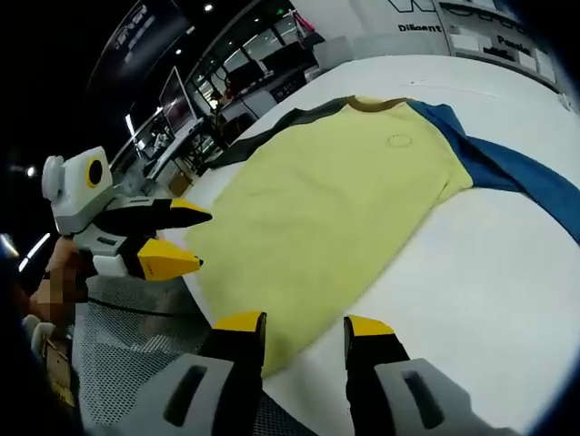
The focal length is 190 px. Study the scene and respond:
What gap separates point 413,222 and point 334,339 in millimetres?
111

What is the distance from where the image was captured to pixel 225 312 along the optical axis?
0.18m

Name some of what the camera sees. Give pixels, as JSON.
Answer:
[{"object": "bench", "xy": [472, 272]}]

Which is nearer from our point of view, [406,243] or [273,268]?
[406,243]

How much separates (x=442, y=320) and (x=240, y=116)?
2.61 m

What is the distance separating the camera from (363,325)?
8.4cm

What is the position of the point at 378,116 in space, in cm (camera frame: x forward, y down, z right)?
(25.2, -16.6, 13.8)

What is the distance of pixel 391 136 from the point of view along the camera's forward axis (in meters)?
0.21

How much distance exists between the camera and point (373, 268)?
131mm

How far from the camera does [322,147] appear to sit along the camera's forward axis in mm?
268

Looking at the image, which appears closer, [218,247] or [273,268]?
[273,268]

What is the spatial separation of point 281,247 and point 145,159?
674.3 centimetres

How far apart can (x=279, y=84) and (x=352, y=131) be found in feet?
6.90

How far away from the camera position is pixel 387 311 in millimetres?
109

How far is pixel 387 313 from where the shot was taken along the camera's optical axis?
108 millimetres

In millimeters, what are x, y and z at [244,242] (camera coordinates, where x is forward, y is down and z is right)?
(228, 30, -56)

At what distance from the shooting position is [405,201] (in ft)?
0.48

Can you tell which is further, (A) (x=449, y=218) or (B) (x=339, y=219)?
(B) (x=339, y=219)
